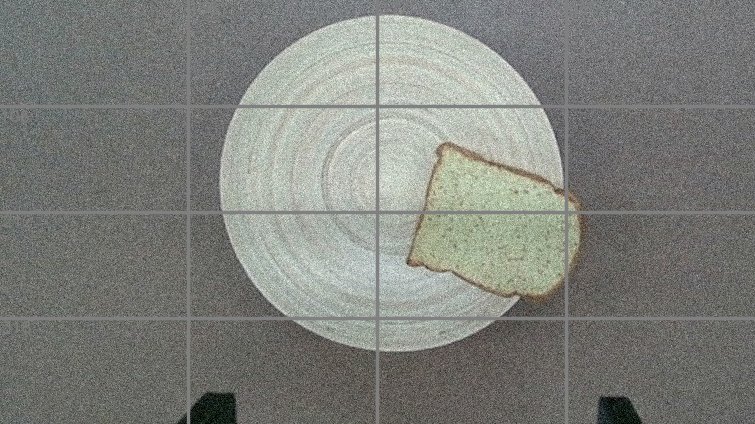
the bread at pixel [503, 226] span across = 138 mm
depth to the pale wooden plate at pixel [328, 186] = 559 mm
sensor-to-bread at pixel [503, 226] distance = 529 mm
